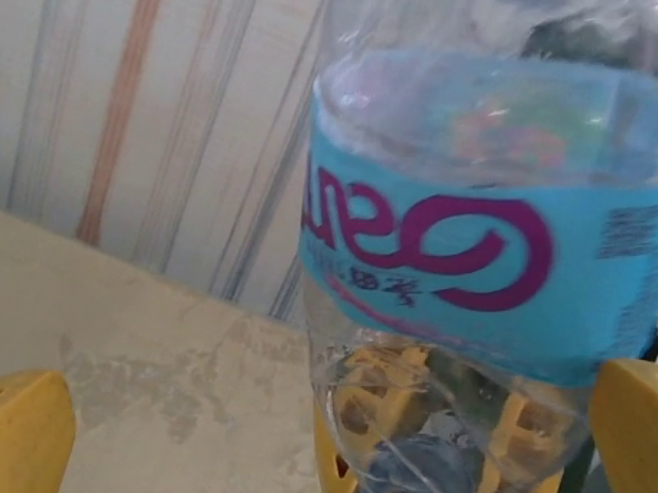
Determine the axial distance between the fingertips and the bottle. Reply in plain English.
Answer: To be level with the bottle, the gripper must still advance 1.1 centimetres.
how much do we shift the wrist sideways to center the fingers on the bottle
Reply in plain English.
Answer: The sideways correction needed to align the end effector with the bottle is 2.9 centimetres to the right.
